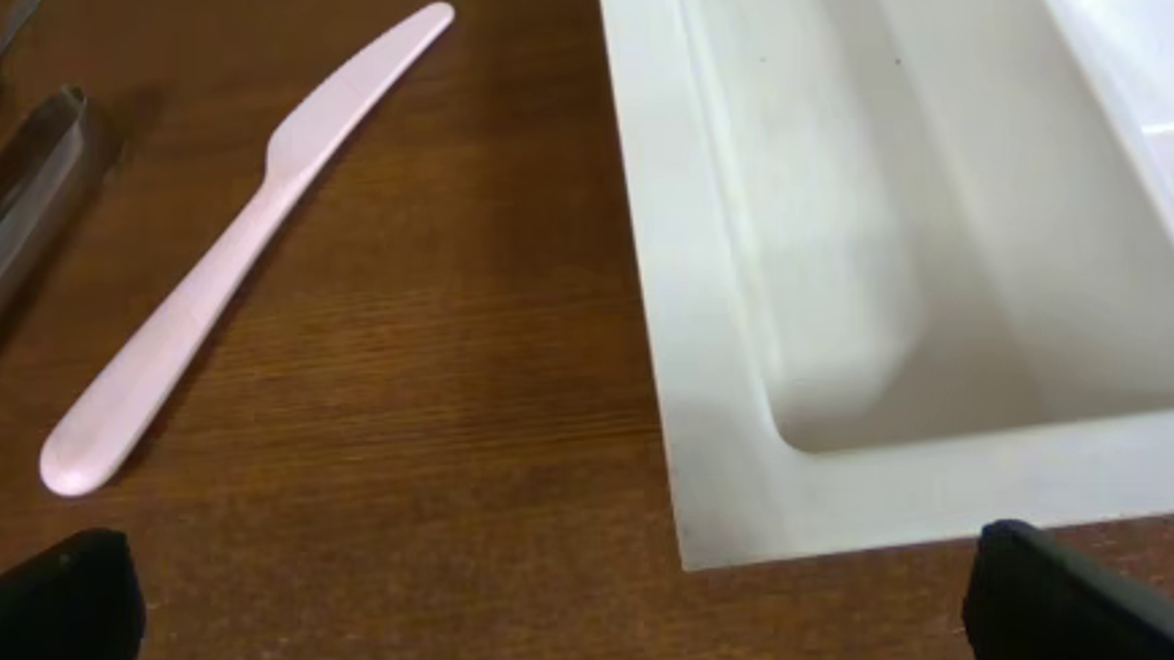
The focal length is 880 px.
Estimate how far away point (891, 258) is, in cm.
21.0
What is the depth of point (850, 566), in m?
0.178
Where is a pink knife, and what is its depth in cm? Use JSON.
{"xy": [85, 450], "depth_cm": 21.4}
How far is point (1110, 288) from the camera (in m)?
0.172
